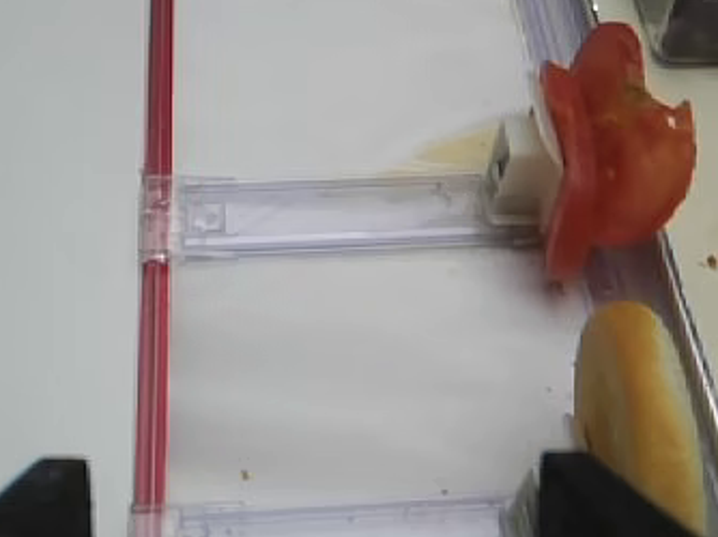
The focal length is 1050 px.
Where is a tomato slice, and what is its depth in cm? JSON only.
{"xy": [577, 200], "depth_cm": 35.0}
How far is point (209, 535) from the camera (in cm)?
33.9
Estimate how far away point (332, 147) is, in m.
0.430
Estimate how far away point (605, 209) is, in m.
0.364
